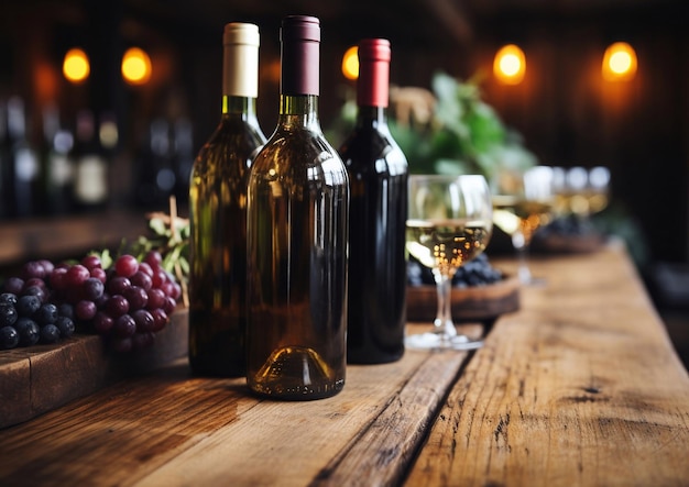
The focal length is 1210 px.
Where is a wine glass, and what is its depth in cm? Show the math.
Position in the image: (447, 243)
Edges: (440, 349), (451, 177)
Size in the image = sqrt((451 - 440)**2 + (349 - 177)**2) = 172 px
True size ~ 17.0 cm
Depth = focal length * true size / size in the image = 1210 * 17.0 / 172 = 119.6 cm
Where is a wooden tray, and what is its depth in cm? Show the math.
Position in the image: (467, 301)
Edges: (407, 306), (518, 298)
Size in the image = sqrt((518 - 407)**2 + (306 - 298)**2) = 111 px
True size ~ 12.7 cm
Depth = focal length * true size / size in the image = 1210 * 12.7 / 111 = 138.4 cm
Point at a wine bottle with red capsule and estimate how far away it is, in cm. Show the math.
Position in the image: (296, 240)
Edges: (296, 398), (299, 15)
Size in the image = sqrt((299 - 296)**2 + (398 - 15)**2) = 383 px
True size ~ 31.4 cm
Depth = focal length * true size / size in the image = 1210 * 31.4 / 383 = 99.2 cm
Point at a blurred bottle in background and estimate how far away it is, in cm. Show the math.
Position in the image: (20, 164)
Edges: (15, 97), (24, 217)
Size in the image = sqrt((24 - 15)**2 + (217 - 97)**2) = 120 px
True size ~ 25.9 cm
Depth = focal length * true size / size in the image = 1210 * 25.9 / 120 = 261.2 cm
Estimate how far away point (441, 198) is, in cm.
119.1
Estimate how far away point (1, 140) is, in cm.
257.7
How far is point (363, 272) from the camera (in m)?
1.100
